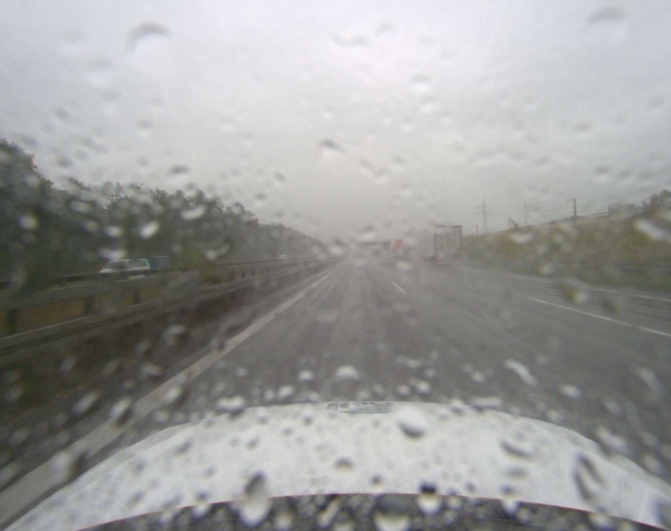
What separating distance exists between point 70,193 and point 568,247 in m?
53.4

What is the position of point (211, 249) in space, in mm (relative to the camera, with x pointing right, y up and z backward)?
(-3577, 487, -11853)

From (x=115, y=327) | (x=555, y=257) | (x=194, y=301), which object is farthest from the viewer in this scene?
(x=555, y=257)

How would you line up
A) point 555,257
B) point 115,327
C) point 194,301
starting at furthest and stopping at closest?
point 555,257, point 194,301, point 115,327

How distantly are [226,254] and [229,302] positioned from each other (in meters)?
1.48

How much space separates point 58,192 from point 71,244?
949cm

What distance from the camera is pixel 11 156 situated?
36212mm

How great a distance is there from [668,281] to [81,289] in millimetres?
19360

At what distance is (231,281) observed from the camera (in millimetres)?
12286

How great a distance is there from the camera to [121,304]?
7981mm

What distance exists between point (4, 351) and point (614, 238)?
3316 centimetres

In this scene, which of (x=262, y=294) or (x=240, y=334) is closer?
(x=240, y=334)

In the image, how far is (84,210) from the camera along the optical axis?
149 ft

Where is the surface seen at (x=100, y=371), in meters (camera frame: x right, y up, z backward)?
(-3.21, -1.43, -5.76)

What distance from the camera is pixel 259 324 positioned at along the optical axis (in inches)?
348

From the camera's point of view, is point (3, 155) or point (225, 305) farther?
point (3, 155)

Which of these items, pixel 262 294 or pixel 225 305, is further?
pixel 262 294

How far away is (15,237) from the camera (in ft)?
119

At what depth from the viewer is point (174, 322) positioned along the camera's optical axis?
8632 mm

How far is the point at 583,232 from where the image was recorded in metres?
33.5

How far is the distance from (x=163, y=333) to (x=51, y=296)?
2596 millimetres

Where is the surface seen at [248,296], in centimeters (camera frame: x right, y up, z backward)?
(-300, -105, -1431)

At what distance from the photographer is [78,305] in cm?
715
